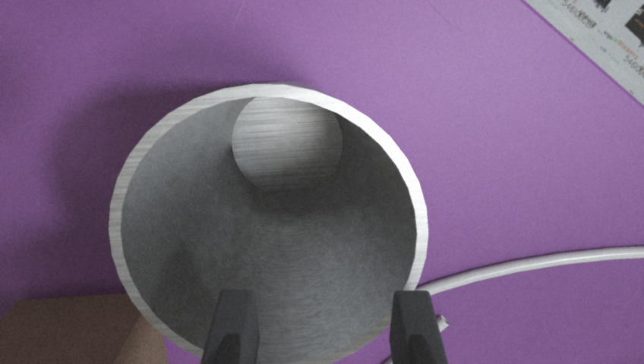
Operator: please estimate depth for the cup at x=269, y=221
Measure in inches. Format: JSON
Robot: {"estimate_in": 8.4}
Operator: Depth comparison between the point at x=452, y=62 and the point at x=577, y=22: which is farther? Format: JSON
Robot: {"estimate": "point at x=577, y=22"}
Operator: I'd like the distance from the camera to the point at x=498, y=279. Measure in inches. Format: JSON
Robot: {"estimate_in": 10.3}
